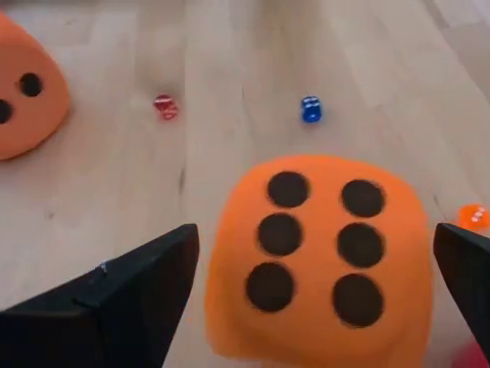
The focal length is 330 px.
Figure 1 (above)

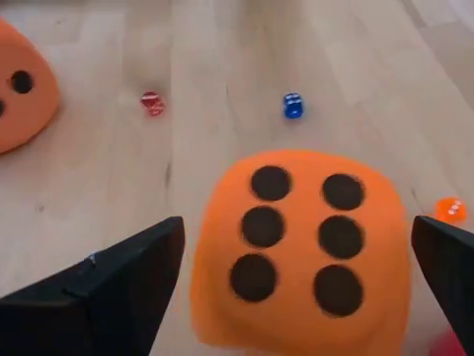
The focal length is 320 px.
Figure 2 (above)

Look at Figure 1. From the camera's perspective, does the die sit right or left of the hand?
Left

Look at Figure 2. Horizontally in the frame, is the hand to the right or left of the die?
Right

